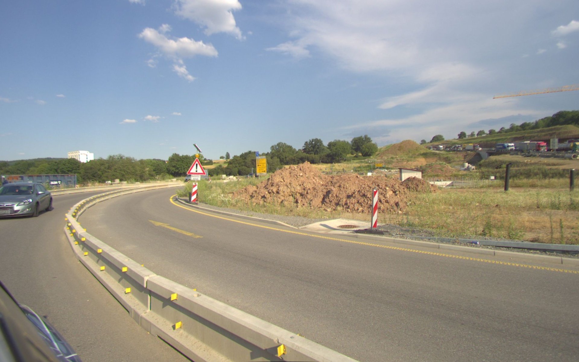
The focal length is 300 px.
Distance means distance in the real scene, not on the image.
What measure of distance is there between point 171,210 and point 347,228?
33.2 ft

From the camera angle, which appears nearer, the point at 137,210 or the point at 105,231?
the point at 105,231

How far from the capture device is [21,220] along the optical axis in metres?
12.1

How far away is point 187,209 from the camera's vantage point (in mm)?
16295

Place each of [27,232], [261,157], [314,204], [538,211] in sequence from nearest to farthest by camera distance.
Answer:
1. [27,232]
2. [538,211]
3. [314,204]
4. [261,157]

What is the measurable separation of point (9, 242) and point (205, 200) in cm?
1360

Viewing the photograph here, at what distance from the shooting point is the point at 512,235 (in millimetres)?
7904

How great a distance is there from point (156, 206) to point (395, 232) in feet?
48.5

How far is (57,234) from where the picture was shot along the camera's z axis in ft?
29.2

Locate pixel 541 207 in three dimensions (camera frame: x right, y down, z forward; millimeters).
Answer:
(12229, 1283, 14355)

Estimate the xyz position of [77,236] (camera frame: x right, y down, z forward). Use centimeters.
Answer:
(-453, 119, 658)

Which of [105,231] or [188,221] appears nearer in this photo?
[105,231]

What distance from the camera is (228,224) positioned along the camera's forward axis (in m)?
10.6

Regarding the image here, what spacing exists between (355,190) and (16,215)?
16373mm

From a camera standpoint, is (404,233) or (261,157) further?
(261,157)

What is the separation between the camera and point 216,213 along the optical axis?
13.8m

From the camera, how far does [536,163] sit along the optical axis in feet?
261

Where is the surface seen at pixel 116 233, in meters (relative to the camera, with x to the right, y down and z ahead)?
(-5.00, 1.55, 8.93)

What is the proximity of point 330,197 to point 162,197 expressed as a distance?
53.6 feet

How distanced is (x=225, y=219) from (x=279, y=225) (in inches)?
112

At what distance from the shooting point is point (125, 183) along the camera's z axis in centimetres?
4688

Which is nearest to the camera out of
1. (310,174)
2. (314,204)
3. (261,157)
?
(314,204)

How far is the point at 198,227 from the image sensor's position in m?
9.95
